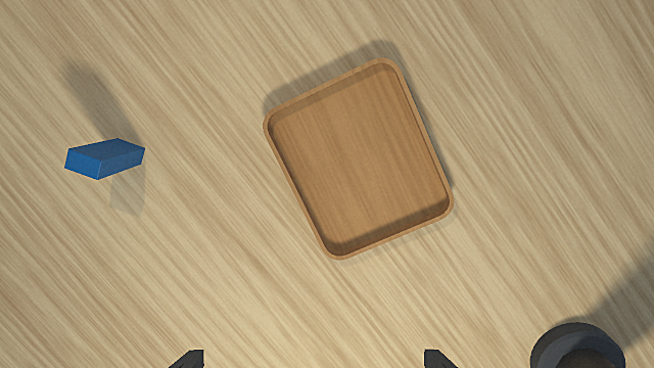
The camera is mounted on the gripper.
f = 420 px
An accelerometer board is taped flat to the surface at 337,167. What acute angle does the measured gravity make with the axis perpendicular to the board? 0 degrees
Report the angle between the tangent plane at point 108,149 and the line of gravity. 0 degrees
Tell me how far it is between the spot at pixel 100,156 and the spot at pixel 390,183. 26.6 cm
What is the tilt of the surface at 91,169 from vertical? 90 degrees
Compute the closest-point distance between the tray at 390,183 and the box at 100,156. 12.7 cm
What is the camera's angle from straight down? 13 degrees
